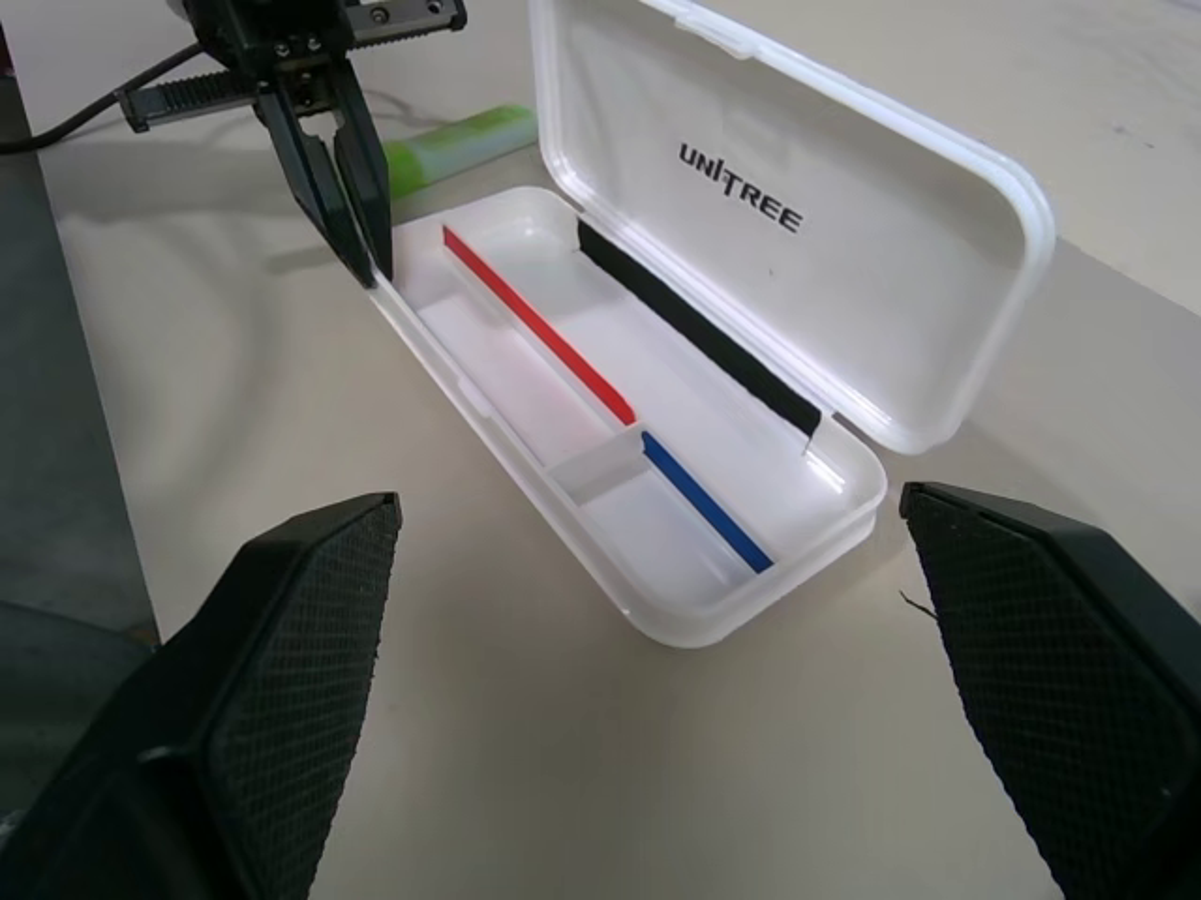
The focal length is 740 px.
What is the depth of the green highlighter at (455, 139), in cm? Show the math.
Actual span ~ 2.2 cm
Edges: (450, 124), (467, 168)
Span in pixels = sqrt((467 - 450)**2 + (168 - 124)**2) = 47 px
Distance = focal length * actual span / span in pixels = 740 * 2.2 / 47 = 34.6 cm
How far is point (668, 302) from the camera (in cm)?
27.9
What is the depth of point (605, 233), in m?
0.30
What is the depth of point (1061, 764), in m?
0.07
